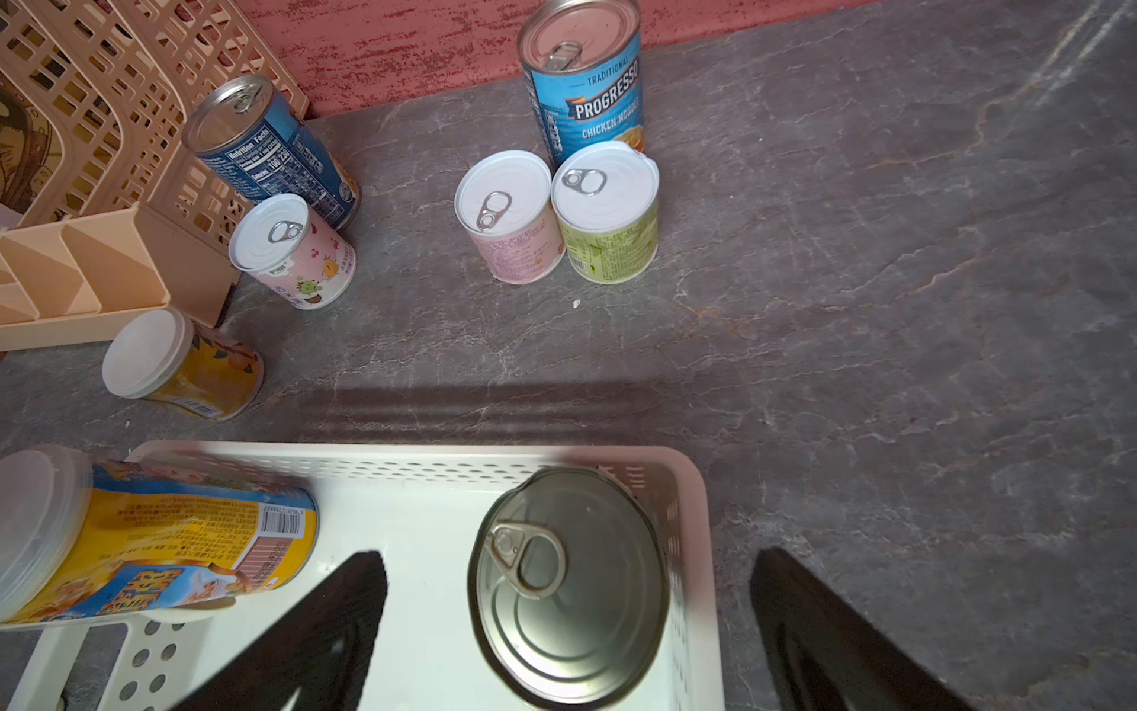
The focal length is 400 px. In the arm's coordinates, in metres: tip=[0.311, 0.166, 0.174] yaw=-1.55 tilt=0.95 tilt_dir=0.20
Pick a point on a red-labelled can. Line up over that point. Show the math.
Red-labelled can: pixel (569, 590)
Spot straight below the gripper: (600, 571)
Offset right in the image ≈ -0.012 m
Offset up in the image ≈ -0.006 m
Image right, in the arm's axes = (cos(yaw), sin(yaw)) = (cos(-1.55), sin(-1.55)) = (0.021, -1.000)
Image up, in the arm's axes = (-sin(yaw), cos(yaw)) = (1.000, 0.021)
Move = offset right · image right + offset up · image up = -0.012 · (0.021, -1.000) + (-0.006) · (1.000, 0.021) = (-0.006, 0.012) m
New position = tip + move = (0.311, 0.166) + (-0.006, 0.012) = (0.305, 0.178) m
Distance to move = √((-0.006)² + 0.012²) = 0.013 m
Already lined up (within 0.02 m)? 0.013 < 0.02, so yes
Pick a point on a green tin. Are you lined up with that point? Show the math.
Green tin: pixel (607, 213)
Spot straight below the gripper: (600, 571)
Offset right in the image ≈ 0.005 m
Offset up in the image ≈ 0.198 m
Image right, in the arm's axes = (cos(yaw), sin(yaw)) = (cos(-1.55), sin(-1.55)) = (0.021, -1.000)
Image up, in the arm's axes = (-sin(yaw), cos(yaw)) = (1.000, 0.021)
Move = offset right · image right + offset up · image up = 0.005 · (0.021, -1.000) + 0.198 · (1.000, 0.021) = (0.198, -0.001) m
New position = tip + move = (0.311, 0.166) + (0.198, -0.001) = (0.509, 0.165) m
Distance to move = √(0.198² + (-0.001)²) = 0.198 m
Lined up (within 0.02 m)? 0.198 ≥ 0.02, so no
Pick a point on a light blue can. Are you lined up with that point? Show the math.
Light blue can: pixel (585, 92)
Spot straight below the gripper: (600, 571)
Offset right in the image ≈ -0.001 m
Offset up in the image ≈ 0.266 m
Image right, in the arm's axes = (cos(yaw), sin(yaw)) = (cos(-1.55), sin(-1.55)) = (0.021, -1.000)
Image up, in the arm's axes = (-sin(yaw), cos(yaw)) = (1.000, 0.021)
Move = offset right · image right + offset up · image up = -0.001 · (0.021, -1.000) + 0.266 · (1.000, 0.021) = (0.266, 0.007) m
New position = tip + move = (0.311, 0.166) + (0.266, 0.007) = (0.577, 0.173) m
Distance to move = √(0.266² + 0.007²) = 0.266 m
Lined up (within 0.02 m)? 0.266 ≥ 0.02, so no
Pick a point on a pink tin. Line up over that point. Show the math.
Pink tin: pixel (510, 215)
Spot straight below the gripper: (600, 571)
Offset right in the image ≈ -0.065 m
Offset up in the image ≈ 0.210 m
Image right, in the arm's axes = (cos(yaw), sin(yaw)) = (cos(-1.55), sin(-1.55)) = (0.021, -1.000)
Image up, in the arm's axes = (-sin(yaw), cos(yaw)) = (1.000, 0.021)
Move = offset right · image right + offset up · image up = -0.065 · (0.021, -1.000) + 0.210 · (1.000, 0.021) = (0.209, 0.069) m
New position = tip + move = (0.311, 0.166) + (0.209, 0.069) = (0.520, 0.235) m
Distance to move = √(0.209² + 0.069²) = 0.220 m
Already lined up (within 0.02 m)? 0.220 ≥ 0.02, so no
